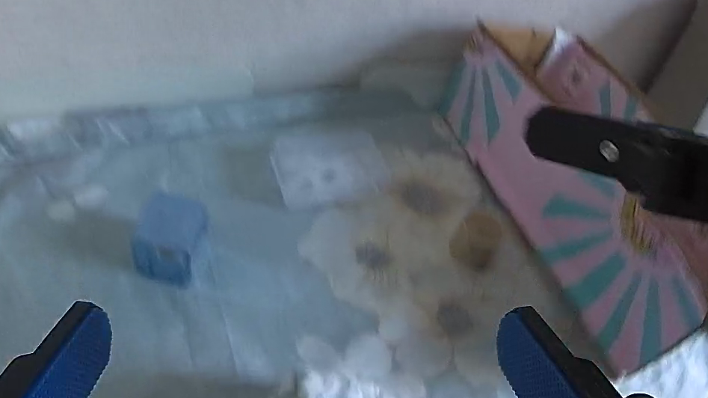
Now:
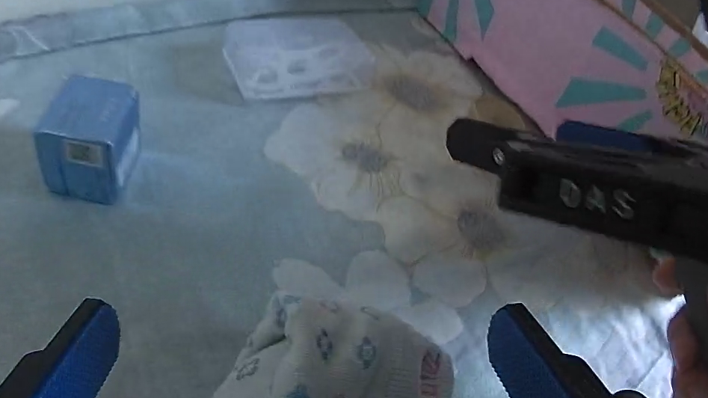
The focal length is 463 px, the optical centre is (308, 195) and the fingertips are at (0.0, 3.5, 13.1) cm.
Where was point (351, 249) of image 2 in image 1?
[352, 330]
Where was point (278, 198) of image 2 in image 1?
[304, 287]
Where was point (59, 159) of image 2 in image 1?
[149, 252]
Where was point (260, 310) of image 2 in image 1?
[283, 371]
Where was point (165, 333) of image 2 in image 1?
[220, 381]
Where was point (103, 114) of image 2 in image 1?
[183, 226]
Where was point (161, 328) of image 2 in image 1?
[217, 378]
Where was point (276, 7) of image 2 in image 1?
[317, 111]
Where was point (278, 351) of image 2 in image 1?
out of view
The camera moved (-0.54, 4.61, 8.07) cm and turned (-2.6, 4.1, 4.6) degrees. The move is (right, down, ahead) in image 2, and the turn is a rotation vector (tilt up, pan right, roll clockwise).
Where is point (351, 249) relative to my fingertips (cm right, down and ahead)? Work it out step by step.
Same point in image 1: (352, 330)
Lens distortion: too large to triangulate
Depth ≈ 20.3 cm
Right of the camera = (x − centre x) × depth ÷ focal length = (351 − 308) × 20.3 ÷ 463 = 1.9 cm
Down from the camera = (y − centre y) × depth ÷ focal length = (249 − 195) × 20.3 ÷ 463 = 2.4 cm
Offset = (right, down, depth) − fingertips = (1.9, 2.4, 20.3) − (0.0, 3.5, 13.1) = (1.9, -1.1, 7.2) cm
Is that point where the fingertips would close? no
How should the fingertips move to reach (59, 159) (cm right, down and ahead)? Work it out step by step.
Same point in image 1: (149, 252)
Lens distortion: too large to triangulate
Depth ≈ 16.8 cm
Right of the camera ≈ -10.1 cm
Down from the camera ≈ -1.5 cm
Offset = (right, down, depth) − fingertips = (-10.1, -1.5, 16.8) − (0.0, 3.5, 13.1) = (-10.1, -5.0, 3.7) cm
Is that point where the fingertips would close? no
